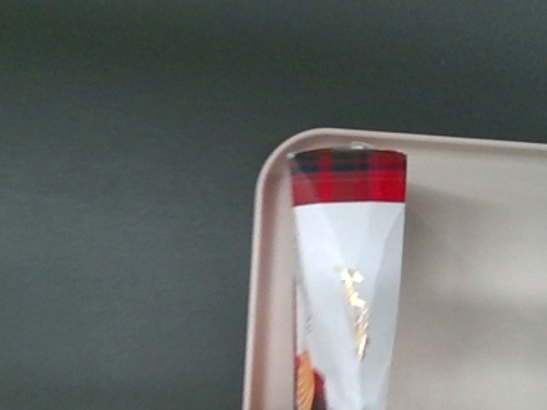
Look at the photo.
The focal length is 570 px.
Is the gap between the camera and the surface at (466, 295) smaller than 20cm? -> No.
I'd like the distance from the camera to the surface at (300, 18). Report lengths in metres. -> 0.300m.
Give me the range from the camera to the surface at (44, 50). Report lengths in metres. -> 0.312m.
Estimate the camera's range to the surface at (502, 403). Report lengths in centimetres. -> 27.9cm.
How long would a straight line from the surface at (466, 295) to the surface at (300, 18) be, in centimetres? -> 16.5cm.
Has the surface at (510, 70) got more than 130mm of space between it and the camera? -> Yes.
